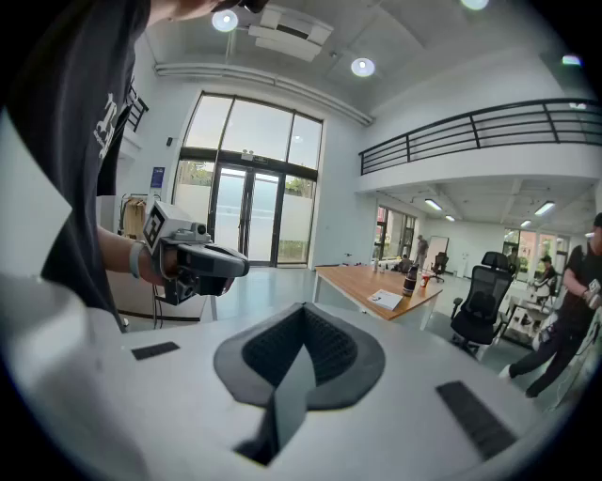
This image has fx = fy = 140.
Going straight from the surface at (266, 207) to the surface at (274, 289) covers 202 centimeters.
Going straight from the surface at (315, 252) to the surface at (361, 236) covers 169 centimeters.
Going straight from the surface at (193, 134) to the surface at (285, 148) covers 242 centimeters.
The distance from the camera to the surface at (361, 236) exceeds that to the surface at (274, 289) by 181 centimeters.
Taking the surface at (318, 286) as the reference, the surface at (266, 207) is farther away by 188 centimeters.
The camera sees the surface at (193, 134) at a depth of 252 centimeters.
